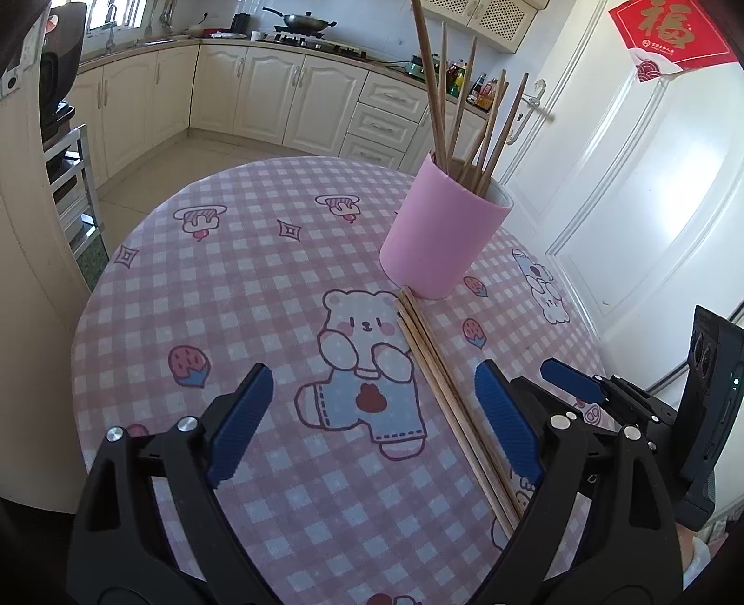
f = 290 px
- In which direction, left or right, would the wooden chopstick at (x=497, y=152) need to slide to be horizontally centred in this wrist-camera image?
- Left
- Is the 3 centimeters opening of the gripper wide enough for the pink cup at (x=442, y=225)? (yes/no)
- No
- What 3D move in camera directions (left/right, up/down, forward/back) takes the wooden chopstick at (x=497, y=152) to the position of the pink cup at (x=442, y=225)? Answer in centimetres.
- 6.0 centimeters left; 7.6 centimeters down; 1.7 centimeters back
